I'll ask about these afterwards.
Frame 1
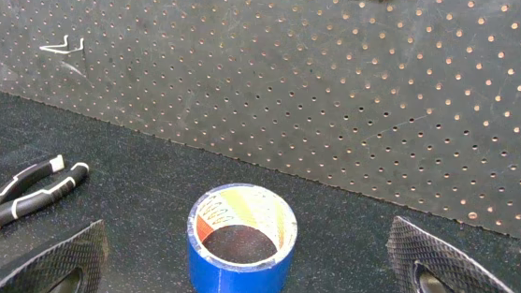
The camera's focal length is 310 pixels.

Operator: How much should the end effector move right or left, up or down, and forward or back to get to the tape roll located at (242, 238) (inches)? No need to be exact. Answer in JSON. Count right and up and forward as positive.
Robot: {"right_in": 0, "up_in": -6, "forward_in": 5}
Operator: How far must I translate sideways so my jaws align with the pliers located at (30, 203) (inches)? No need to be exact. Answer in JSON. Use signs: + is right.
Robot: {"right_in": -8}
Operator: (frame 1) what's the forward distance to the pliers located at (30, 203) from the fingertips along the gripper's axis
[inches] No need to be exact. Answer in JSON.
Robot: {"result_in": 6}
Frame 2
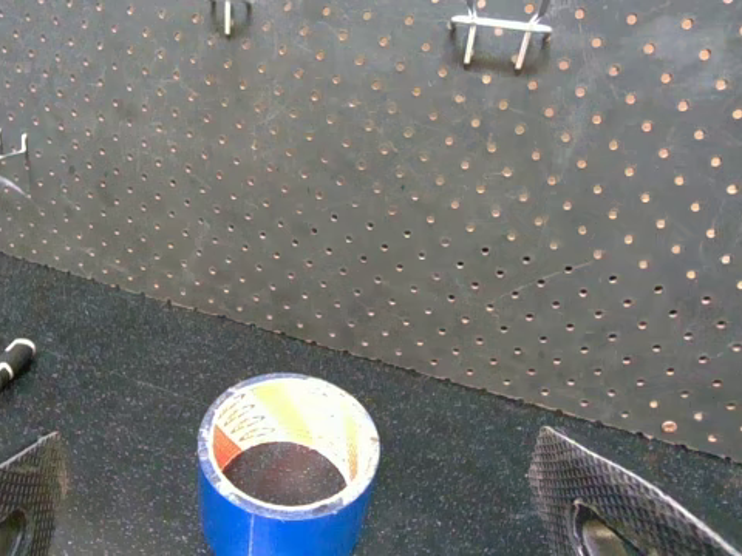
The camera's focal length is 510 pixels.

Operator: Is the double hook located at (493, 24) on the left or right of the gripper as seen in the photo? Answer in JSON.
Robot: {"result": "right"}
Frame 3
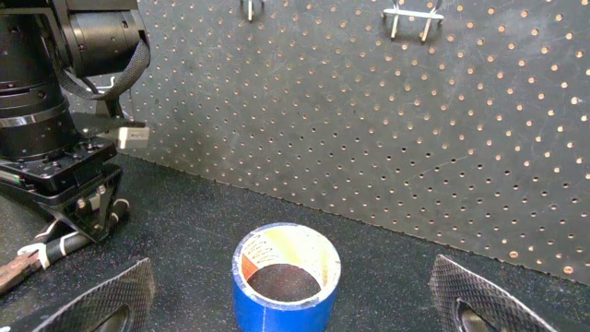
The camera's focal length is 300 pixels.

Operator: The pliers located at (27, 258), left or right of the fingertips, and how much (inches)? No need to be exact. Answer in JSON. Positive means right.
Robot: {"right_in": -9}
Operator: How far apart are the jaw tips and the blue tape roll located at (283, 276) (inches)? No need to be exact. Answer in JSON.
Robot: {"result_in": 8}
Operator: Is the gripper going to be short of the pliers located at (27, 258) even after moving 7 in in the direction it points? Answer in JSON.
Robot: {"result": false}
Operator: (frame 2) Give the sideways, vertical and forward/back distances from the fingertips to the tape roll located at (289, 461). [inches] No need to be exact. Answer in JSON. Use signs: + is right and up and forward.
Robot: {"right_in": 0, "up_in": -6, "forward_in": 5}
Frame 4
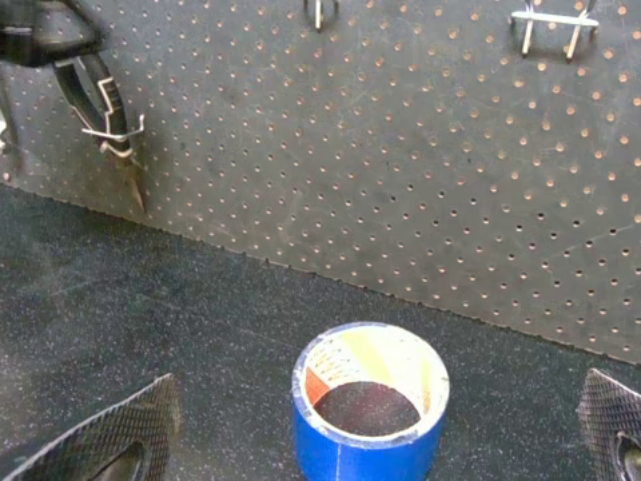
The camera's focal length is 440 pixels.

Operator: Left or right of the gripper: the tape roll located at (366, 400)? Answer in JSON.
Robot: {"result": "left"}
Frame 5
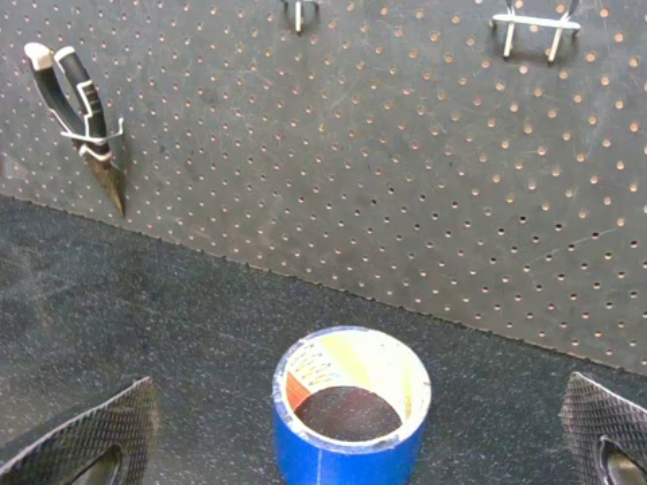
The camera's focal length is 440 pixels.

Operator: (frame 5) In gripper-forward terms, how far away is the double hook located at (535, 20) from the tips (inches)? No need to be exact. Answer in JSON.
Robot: {"result_in": 10}
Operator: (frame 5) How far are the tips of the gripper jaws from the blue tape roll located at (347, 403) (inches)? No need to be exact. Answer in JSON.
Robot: {"result_in": 8}
